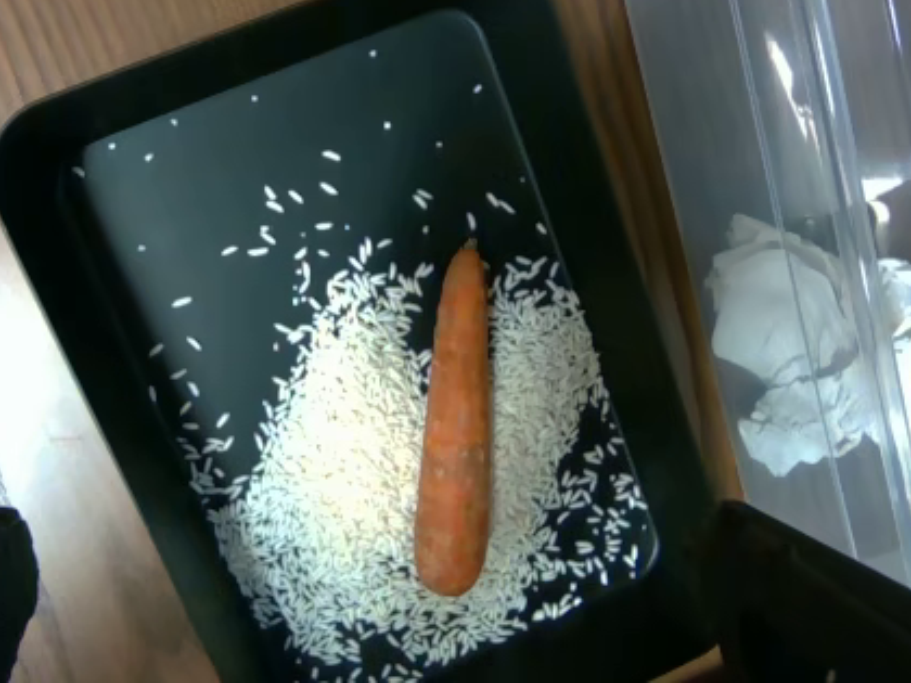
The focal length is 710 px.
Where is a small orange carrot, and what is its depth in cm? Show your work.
Location: (454, 423)
Edge pixels: (447, 595), (472, 240)
Size in pixels = √((472 − 447)² + (595 − 240)²) = 356 px
True size ≈ 13.3 cm
Depth = focal length × true size / size in pixels = 710 × 13.3 / 356 = 26.5 cm
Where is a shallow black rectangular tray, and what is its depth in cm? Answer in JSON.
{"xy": [37, 142], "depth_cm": 22.8}
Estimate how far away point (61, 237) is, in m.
0.247
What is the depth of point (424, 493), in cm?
26.3
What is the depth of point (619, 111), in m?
0.278
